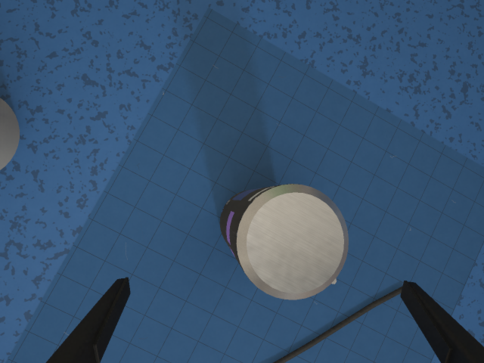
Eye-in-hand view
Lining my fingers up with the can takes a sideways move of one centimetre right.
For the spot at pixel <230, 181> versus the spot at pixel <389, 159>, the item nearer the tool tip is the spot at pixel <230, 181>.
In the gripper's forward direction, the gap from the tips to the can measures three centimetres.
The sideways correction needed to align the end effector with the spot at pixel <339, 179> is seven centimetres right.
Along where the gripper points, the separation between its tips and the spot at pixel <339, 179> is seventeen centimetres.
